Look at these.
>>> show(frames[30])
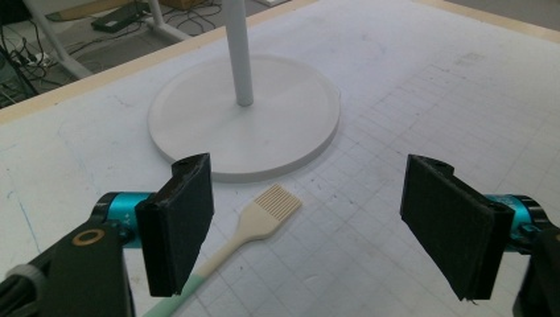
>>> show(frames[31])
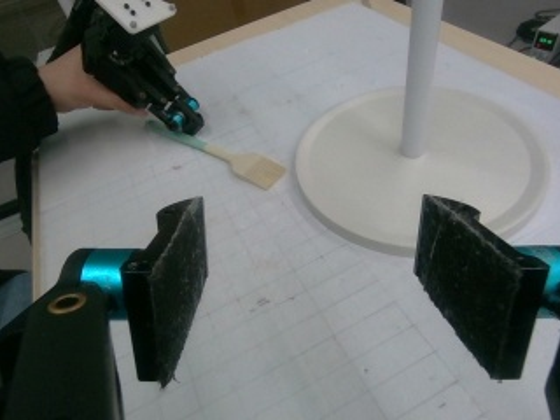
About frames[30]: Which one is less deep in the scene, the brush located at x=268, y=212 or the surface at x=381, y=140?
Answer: the brush located at x=268, y=212
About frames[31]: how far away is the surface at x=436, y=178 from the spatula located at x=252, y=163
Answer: 16.8 cm
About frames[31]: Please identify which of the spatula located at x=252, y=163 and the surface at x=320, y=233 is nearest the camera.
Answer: the surface at x=320, y=233
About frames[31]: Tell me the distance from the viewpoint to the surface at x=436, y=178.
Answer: 31.0 cm
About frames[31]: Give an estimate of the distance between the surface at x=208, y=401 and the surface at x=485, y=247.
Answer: 21.1 cm
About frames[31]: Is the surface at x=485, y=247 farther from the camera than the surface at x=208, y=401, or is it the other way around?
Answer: the surface at x=208, y=401
